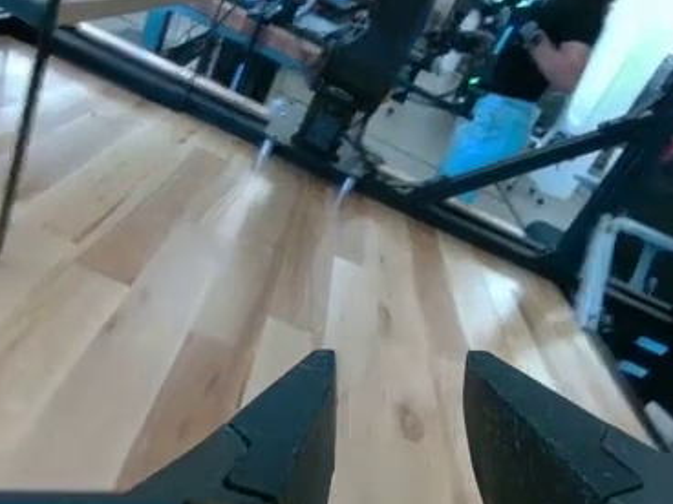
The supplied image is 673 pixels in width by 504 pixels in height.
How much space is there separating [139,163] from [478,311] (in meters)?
0.355

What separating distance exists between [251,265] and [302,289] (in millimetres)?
45

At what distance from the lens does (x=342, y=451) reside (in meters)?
0.333

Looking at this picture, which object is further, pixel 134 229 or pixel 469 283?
pixel 469 283

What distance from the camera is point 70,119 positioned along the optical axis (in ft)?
1.840

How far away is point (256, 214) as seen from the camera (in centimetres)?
56.0

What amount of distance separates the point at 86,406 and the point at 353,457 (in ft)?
0.478

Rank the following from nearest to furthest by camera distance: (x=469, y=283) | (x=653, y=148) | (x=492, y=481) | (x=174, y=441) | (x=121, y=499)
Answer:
(x=121, y=499) < (x=492, y=481) < (x=174, y=441) < (x=469, y=283) < (x=653, y=148)

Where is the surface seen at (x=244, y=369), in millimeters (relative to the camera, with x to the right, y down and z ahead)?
(-56, 72, 359)

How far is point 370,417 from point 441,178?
0.446 meters

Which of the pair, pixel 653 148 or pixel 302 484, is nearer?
pixel 302 484

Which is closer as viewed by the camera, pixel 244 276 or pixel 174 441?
pixel 174 441

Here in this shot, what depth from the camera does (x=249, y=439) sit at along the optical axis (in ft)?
0.226

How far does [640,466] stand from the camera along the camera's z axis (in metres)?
0.063

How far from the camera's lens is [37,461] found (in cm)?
24.9

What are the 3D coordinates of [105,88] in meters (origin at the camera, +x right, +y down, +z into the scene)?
(-0.257, -0.182, 0.674)

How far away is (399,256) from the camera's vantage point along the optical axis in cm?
62.5

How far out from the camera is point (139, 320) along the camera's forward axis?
14.04 inches

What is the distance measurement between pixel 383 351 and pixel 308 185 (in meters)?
0.296

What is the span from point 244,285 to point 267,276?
32 mm

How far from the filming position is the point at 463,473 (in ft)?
1.192

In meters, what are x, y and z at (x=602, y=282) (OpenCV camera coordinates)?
(0.334, 0.038, 0.730)

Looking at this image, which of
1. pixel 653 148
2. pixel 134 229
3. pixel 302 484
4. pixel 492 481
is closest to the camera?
pixel 302 484
